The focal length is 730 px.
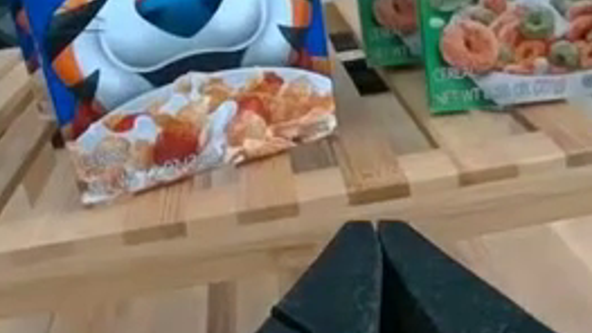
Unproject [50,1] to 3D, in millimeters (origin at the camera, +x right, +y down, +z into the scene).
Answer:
(-57, -38, 168)

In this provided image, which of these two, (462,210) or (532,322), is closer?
(532,322)

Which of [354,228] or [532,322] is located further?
[354,228]

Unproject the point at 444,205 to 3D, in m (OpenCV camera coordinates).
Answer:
(0.037, 0.009, 0.179)

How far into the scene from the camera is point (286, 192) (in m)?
0.18

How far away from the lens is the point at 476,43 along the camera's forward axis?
20.1 centimetres

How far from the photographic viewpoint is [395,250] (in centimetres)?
9.2

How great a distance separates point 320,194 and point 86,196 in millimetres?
61

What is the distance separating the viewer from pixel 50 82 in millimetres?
175

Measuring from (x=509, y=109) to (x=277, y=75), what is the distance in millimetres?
68

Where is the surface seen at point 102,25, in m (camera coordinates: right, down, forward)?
(-0.046, -0.034, 0.174)

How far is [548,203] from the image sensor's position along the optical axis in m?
0.18

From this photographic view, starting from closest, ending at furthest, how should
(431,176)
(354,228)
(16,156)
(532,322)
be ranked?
(532,322) < (354,228) < (431,176) < (16,156)

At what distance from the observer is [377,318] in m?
0.07

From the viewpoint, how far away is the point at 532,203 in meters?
0.18

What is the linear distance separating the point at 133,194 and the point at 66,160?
0.04 metres

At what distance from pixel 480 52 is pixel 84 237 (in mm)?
116

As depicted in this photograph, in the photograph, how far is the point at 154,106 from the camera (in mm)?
185

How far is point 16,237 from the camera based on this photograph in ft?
0.60

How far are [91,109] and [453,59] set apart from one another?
99mm

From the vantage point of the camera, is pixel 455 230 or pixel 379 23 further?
pixel 379 23

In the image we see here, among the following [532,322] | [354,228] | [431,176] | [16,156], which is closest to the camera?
[532,322]
